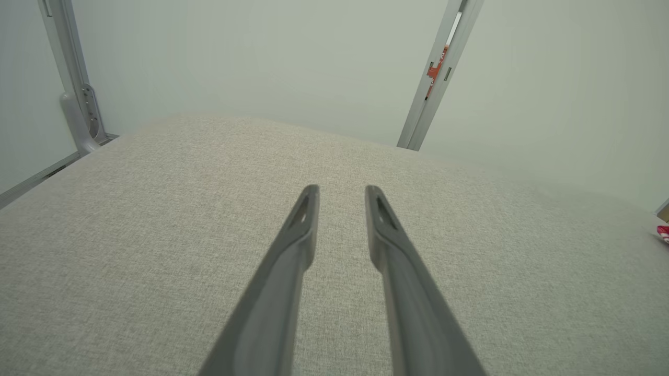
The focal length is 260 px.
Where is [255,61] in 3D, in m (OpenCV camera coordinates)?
(-0.219, -0.329, 0.705)

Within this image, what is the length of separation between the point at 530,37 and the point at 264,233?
79.7 cm

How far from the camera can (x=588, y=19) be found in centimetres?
59.1

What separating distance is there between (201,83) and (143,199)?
2.029 feet

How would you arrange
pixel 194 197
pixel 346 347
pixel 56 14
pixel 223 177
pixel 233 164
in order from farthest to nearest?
pixel 56 14 > pixel 233 164 > pixel 223 177 > pixel 194 197 > pixel 346 347

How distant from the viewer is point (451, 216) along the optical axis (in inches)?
12.33

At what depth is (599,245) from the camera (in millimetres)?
334

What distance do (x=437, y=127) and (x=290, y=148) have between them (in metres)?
0.553

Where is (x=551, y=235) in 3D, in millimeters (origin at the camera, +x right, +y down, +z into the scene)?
(287, 74, 326)

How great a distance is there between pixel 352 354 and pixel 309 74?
0.687 m

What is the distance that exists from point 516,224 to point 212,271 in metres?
0.360

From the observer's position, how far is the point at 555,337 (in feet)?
0.689

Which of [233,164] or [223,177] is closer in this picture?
[223,177]

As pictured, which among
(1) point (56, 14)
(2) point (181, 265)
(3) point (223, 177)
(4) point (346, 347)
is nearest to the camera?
(4) point (346, 347)

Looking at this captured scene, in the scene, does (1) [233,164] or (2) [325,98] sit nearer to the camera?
(1) [233,164]

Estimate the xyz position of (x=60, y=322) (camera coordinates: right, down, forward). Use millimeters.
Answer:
(-177, 93, 152)

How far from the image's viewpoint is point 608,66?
64.2 centimetres

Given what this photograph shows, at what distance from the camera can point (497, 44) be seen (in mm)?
641

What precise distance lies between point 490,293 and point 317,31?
67.4 centimetres

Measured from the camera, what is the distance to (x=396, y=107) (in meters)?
0.748

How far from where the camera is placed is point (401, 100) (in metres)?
0.735

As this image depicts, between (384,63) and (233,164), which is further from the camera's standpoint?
(384,63)

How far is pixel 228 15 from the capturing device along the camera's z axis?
0.649 meters
